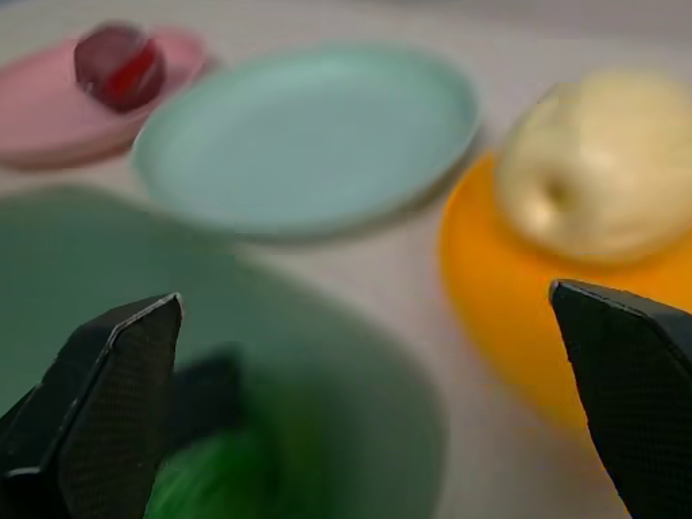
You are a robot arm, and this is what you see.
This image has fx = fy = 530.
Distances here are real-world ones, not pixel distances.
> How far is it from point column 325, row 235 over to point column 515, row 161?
0.088 m
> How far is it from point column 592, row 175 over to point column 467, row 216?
0.052 m
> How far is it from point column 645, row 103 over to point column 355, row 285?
0.126 m
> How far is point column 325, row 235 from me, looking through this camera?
About 0.248 m.
